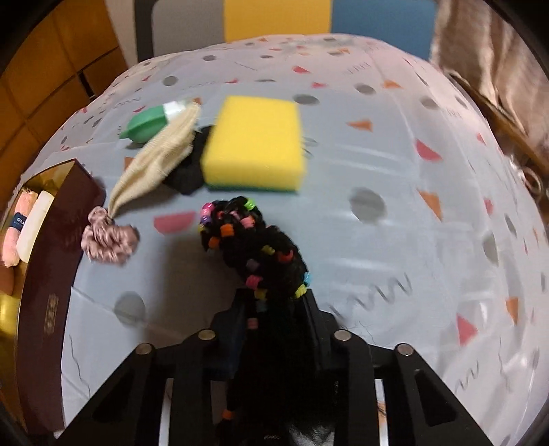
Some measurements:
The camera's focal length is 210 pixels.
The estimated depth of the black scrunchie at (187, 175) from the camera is 0.150 meters.
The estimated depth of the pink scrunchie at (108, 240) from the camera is 0.125 meters.
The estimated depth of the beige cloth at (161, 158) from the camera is 0.114 meters.
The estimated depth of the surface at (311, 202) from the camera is 0.154 meters.
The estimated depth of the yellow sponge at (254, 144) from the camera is 0.137 meters.
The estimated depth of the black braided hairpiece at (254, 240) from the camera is 0.104 meters.
